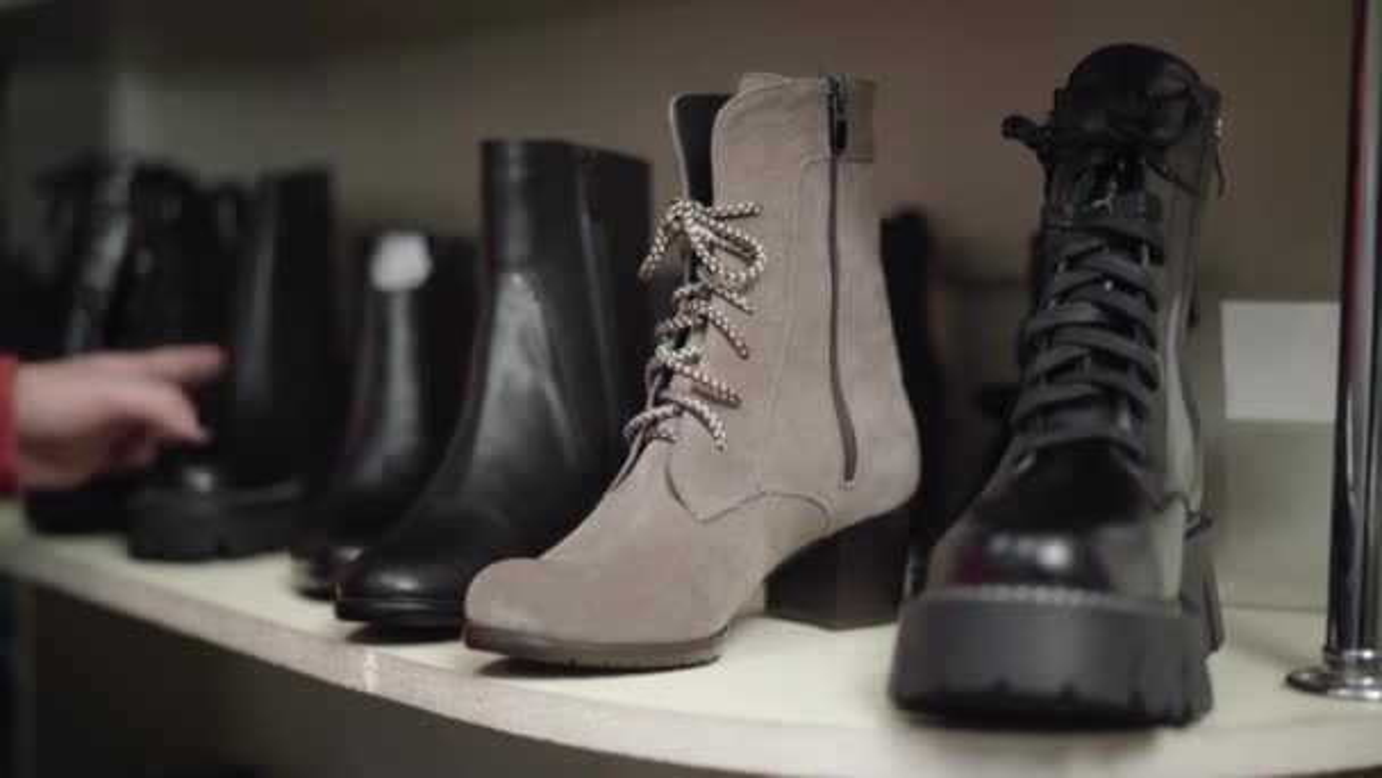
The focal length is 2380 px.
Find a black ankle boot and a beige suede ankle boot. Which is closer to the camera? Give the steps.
Black ankle boot: pixel (1092, 437), depth ≈ 82.0 cm
Beige suede ankle boot: pixel (744, 408), depth ≈ 90.6 cm
Comparison: 82.0 < 90.6
Answer: black ankle boot
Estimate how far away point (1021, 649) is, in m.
0.75
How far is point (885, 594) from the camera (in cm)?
96.7
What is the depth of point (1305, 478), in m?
1.02
